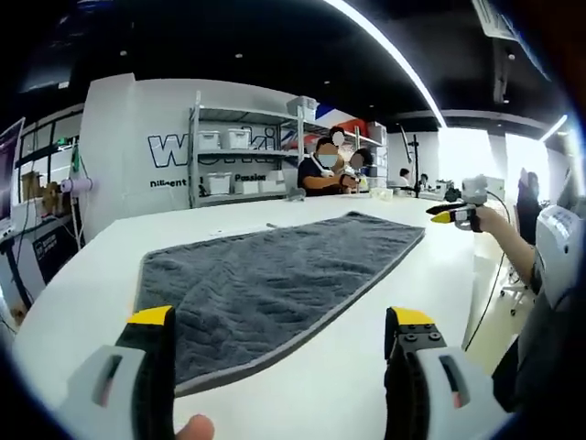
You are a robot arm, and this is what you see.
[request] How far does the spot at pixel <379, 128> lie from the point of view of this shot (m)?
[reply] Depth: 5.077 m.
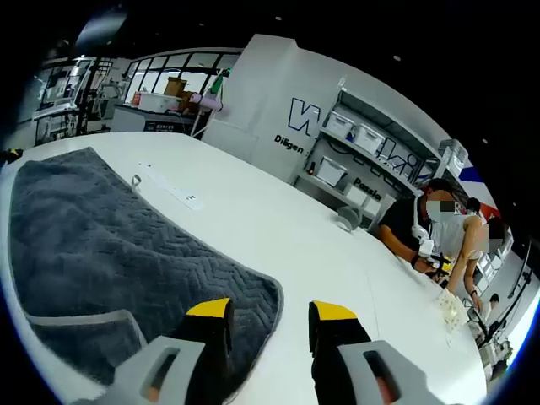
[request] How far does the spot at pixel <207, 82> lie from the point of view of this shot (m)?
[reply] Depth: 2.805 m.
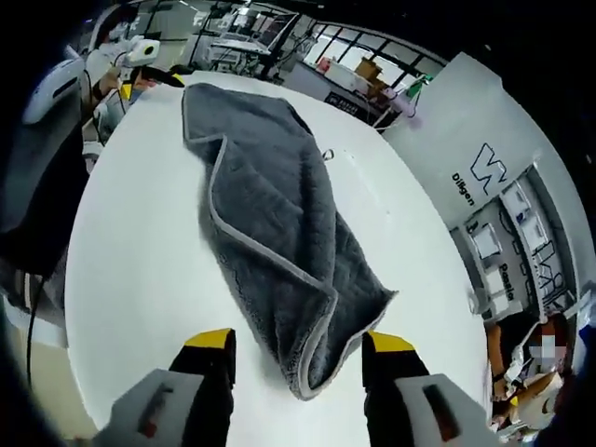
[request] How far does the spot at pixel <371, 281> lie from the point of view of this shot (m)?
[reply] Depth: 0.280 m.
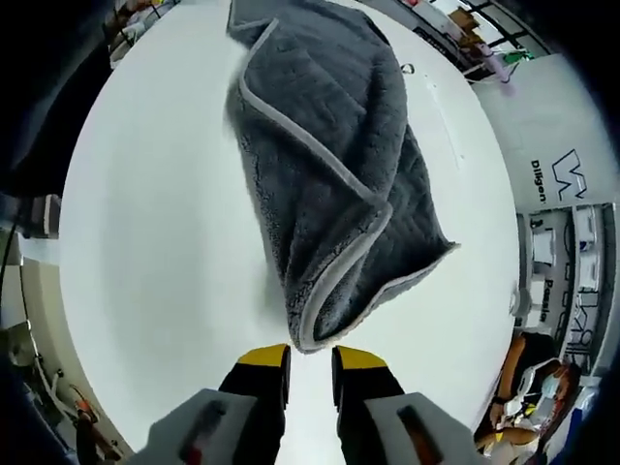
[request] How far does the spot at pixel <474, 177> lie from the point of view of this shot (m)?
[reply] Depth: 0.320 m.
